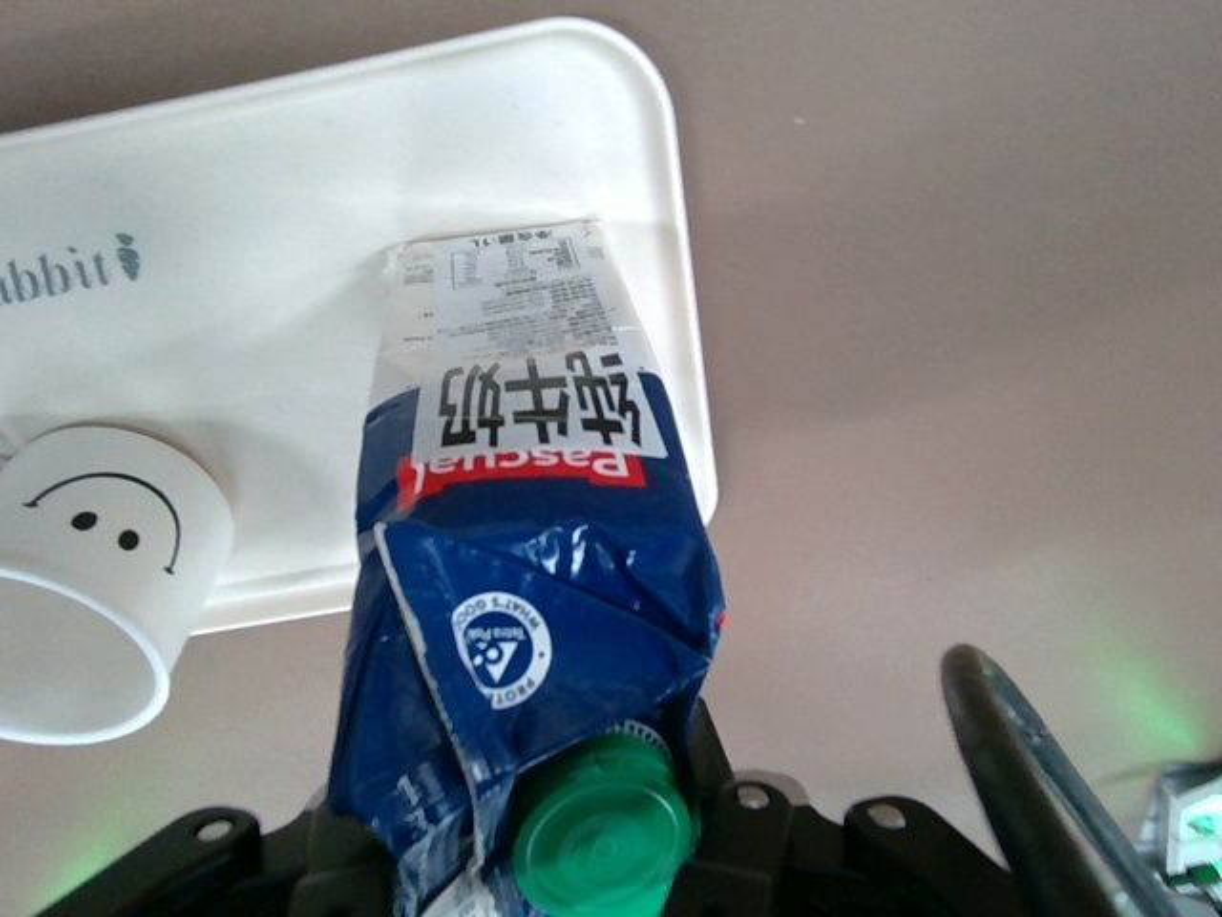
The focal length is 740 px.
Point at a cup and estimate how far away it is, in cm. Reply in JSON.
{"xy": [96, 574], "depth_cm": 24.2}
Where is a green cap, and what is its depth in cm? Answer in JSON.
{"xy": [600, 828], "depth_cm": 11.6}
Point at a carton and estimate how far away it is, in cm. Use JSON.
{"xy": [526, 614], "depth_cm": 11.4}
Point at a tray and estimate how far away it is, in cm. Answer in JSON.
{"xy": [287, 247], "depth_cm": 25.8}
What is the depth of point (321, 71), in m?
0.228
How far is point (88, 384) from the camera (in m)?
0.283
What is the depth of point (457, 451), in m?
0.136
